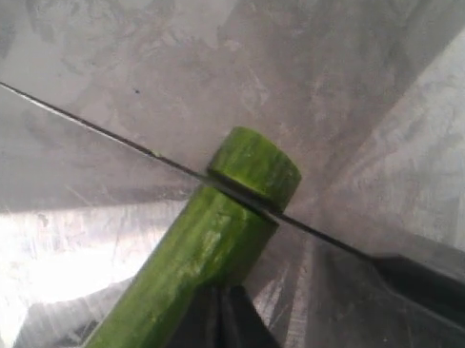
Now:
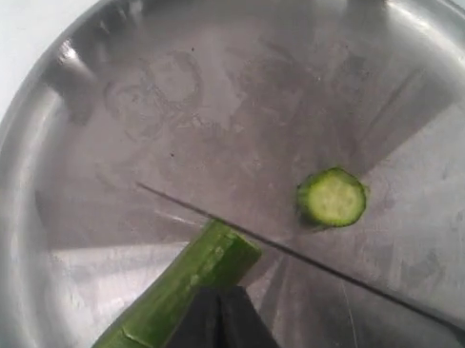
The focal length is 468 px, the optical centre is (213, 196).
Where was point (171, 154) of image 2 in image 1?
[136, 90]
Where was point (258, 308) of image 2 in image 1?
[274, 299]
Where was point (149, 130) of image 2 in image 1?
[100, 57]
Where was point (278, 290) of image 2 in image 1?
[301, 273]
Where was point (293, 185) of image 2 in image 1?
[316, 123]
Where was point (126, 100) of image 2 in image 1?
[60, 12]
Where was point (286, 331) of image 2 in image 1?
[314, 327]
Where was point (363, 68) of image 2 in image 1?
out of view
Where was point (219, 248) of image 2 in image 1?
[213, 229]
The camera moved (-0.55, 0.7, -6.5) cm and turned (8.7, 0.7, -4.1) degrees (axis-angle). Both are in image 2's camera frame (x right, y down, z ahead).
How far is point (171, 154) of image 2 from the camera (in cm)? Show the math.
Match in image 1: (136, 90)
Lens distortion: small
Corrected for the turn = (136, 90) rotated by (-8.7, -0.7, 4.1) degrees = (137, 157)
Disparity in x = 137 - 171 = -34 px
Pixels from centre = 137 - 213 = -76 px
Depth = (focal length * move right - pixels from centre * move ahead) / disparity = (468 * (-0.55) - (-76) * (-6.5)) / (-34) = (-257.4 - 494) / (-34) = -751.4 / (-34) = 22.1 cm
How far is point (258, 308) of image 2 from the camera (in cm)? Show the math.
Match in image 1: (274, 299)
Lens distortion: small
Corrected for the turn = (274, 299) rotated by (-8.7, -0.7, 4.1) degrees = (260, 381)
Disparity in y = 381 - 308 = 73 px
Pixels from centre = 381 - 196 = 185 px
Depth = (focal length * move down - pixels from centre * move ahead) / disparity = (468 * 0.7 - 185 * (-6.5)) / 73 = (327.6 - (-1202.5)) / 73 = 1530.1 / 73 = 21.0 cm
